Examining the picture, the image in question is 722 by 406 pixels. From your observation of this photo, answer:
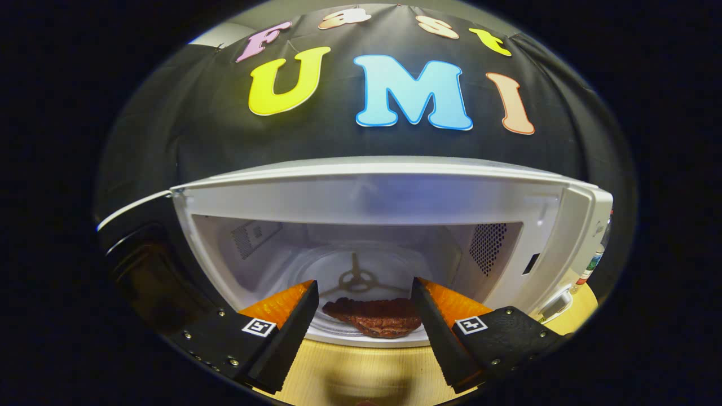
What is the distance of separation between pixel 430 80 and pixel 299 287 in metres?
0.615

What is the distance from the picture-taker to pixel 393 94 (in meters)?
0.414

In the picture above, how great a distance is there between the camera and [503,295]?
0.099m

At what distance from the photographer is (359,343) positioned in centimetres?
15.8

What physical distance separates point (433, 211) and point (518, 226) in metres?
0.062

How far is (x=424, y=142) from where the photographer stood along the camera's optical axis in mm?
453

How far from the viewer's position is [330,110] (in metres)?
0.443

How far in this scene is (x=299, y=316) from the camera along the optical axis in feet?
0.300

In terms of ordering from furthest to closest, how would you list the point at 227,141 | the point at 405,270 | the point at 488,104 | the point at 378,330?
the point at 227,141, the point at 488,104, the point at 405,270, the point at 378,330

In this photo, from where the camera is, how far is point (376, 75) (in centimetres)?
39.6

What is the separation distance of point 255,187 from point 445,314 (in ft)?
0.434

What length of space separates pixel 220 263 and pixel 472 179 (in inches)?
8.74

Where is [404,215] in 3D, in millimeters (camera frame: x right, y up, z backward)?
(17, -3, -80)

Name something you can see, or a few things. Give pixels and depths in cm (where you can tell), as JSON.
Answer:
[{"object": "wooden counter", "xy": [361, 373]}, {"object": "microwave", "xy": [383, 192], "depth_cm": 7.6}, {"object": "glass turntable", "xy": [338, 270]}, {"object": "food", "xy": [374, 316], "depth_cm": 16.9}]

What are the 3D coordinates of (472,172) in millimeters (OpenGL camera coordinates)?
(45, 18, -68)

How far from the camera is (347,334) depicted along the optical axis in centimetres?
16.4

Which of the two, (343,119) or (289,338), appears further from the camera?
(343,119)

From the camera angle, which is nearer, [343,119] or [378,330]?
[378,330]
